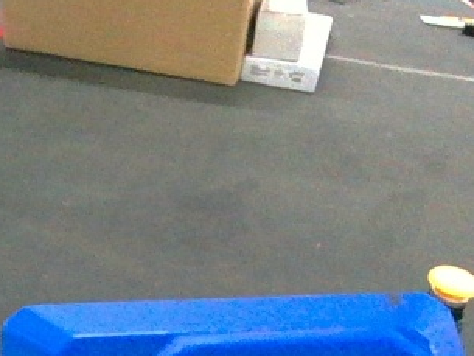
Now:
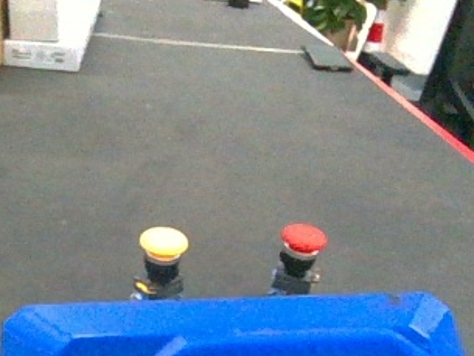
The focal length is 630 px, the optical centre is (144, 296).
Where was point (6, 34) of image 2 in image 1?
[248, 51]
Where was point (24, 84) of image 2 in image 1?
[262, 101]
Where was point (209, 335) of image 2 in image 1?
on the gripper
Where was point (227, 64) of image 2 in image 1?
[470, 97]
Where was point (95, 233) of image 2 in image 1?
[351, 260]
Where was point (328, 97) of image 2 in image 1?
out of view
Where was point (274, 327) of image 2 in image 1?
on the gripper
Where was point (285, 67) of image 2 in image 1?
out of view
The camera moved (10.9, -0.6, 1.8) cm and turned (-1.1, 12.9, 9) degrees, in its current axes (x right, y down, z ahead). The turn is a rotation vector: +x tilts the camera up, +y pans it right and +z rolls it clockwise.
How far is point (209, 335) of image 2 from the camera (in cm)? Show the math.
In image 1: it moves with the camera, so can't triangulate
Depth by eye: about 6.1 cm
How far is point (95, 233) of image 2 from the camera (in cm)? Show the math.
In image 1: (351, 260)
Lens distortion: small
With the camera's turn undone = (351, 260) rotated by (1.1, -12.9, -9) degrees = (194, 230)
Disparity in x = 194 - 95 = 99 px
Pixels from centre = 194 - 144 = 50 px
Depth = (focal length * move right - pixels from centre * move ahead) / disparity = (630 * 10.9 - 50 * 1.8) / 99 = (6867 - 90) / 99 = 6777 / 99 = 68.5 cm
